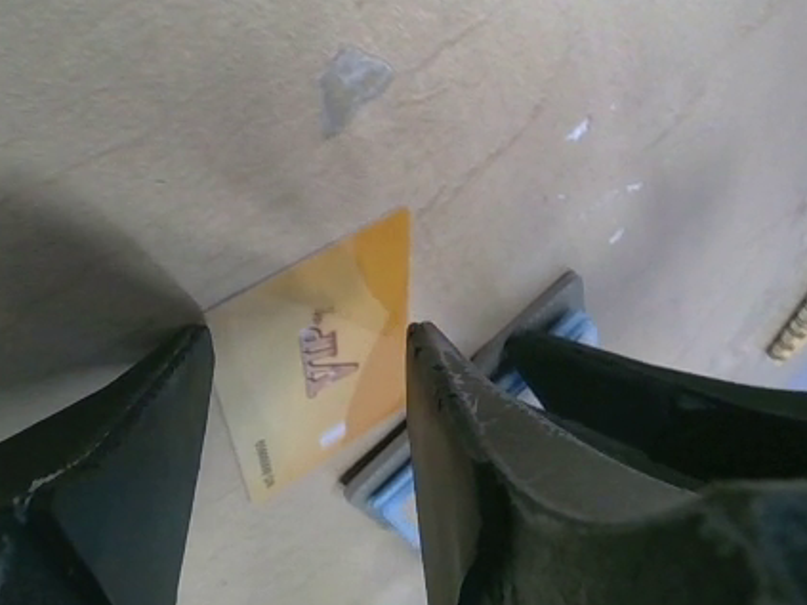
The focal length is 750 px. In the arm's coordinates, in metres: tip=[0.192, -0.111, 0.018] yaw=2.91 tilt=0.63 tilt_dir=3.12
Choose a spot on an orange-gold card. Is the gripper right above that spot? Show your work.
Orange-gold card: pixel (310, 344)
Spot straight below the gripper: (271, 297)
Offset right in the picture: about 0.010 m
Offset up in the picture: about -0.023 m
Picture right, in the arm's axes = (cos(yaw), sin(yaw)) = (cos(2.91), sin(2.91)) = (-0.973, 0.230)
Picture up, in the arm's axes = (-sin(yaw), cos(yaw)) = (-0.230, -0.973)
Move = offset right * picture right + offset up * picture up = 0.010 * (-0.973, 0.230) + (-0.023) * (-0.230, -0.973) = (-0.004, 0.025) m
Target = tip + move = (0.192, -0.111) + (-0.004, 0.025) = (0.188, -0.086) m
Distance to move = sqrt((-0.004)^2 + 0.025^2) = 0.025 m
Lined up (within 0.02 m)? 0.025 >= 0.02, so no
